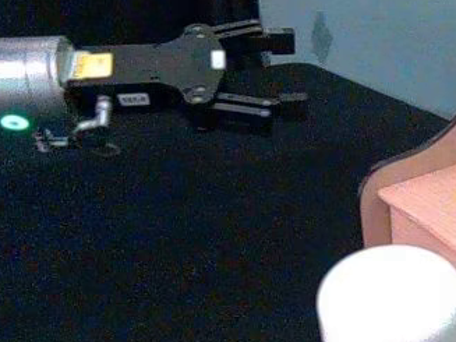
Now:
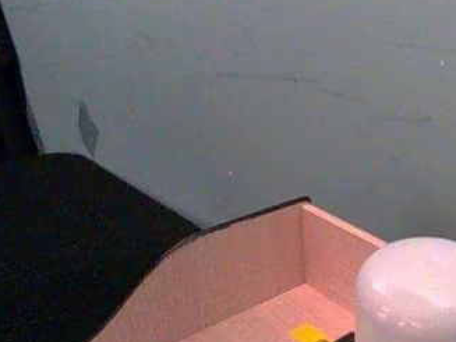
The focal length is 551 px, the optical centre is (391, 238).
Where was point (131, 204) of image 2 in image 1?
[368, 97]
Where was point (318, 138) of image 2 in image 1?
out of view
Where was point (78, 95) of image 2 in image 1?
[316, 6]
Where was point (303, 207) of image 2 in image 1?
out of view
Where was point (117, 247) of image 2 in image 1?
[368, 127]
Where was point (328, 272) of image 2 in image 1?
out of view
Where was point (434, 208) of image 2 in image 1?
out of view
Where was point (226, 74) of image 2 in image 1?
out of view
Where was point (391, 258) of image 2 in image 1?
moved
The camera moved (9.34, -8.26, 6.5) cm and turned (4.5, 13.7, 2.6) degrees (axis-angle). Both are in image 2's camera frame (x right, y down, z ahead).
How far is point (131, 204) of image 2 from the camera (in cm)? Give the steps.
Match in image 1: (368, 97)
Lens distortion: small
With the camera's turn undone = (368, 97) rotated by (-4.5, -13.7, -2.6) degrees = (228, 142)
Shift in x = 228 - 131 = 97 px
Pixels from centre = 228 - 391 = -163 px
Depth = (focal length * move right - pixels from centre * move ahead) / shift = (551 * 9.34 - (-163) * 6.5) / 97 = (5146.34 - (-1059.5)) / 97 = 6205.84 / 97 = 64.0 cm
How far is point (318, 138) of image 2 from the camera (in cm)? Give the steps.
Match in image 1: out of view, so can't triangulate
Depth: about 41.3 cm
